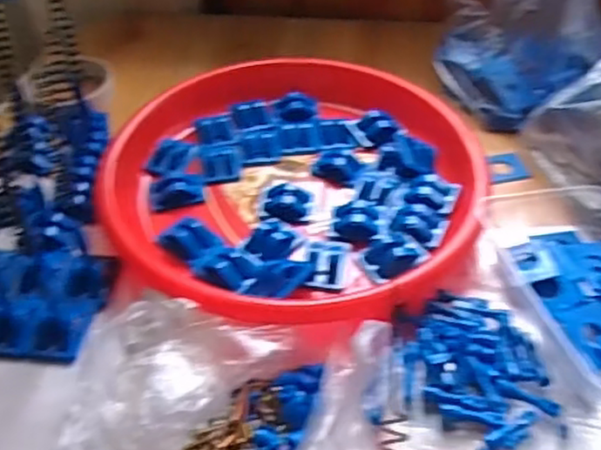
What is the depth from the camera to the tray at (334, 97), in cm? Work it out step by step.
Opposite edges: (96, 192), (488, 192)
Physical size across the view: about 32.2 cm
Apparent size = 488 - 96 = 392 px
Focal length: about 680 px
Depth = focal length * physical size / apparent size = 680 * 32.2 / 392 = 55.9 cm
